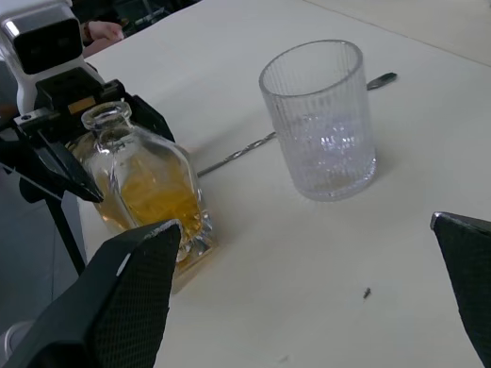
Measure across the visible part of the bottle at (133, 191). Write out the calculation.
True size ≈ 6.5 cm
Endpoints: (96, 209), (190, 166)
Apparent size = √((190 - 96)² + (209 - 166)²) = 103 px
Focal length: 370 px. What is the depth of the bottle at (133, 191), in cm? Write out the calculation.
Depth = focal length · true size / apparent size = 370 · 6.5 / 103 = 23.3 cm
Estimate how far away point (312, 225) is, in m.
0.272
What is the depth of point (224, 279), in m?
0.259
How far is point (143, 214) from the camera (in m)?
0.230
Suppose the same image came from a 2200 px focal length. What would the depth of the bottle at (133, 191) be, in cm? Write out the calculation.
Depth = focal length · true size / apparent size = 2200 · 6.5 / 103 = 138.8 cm
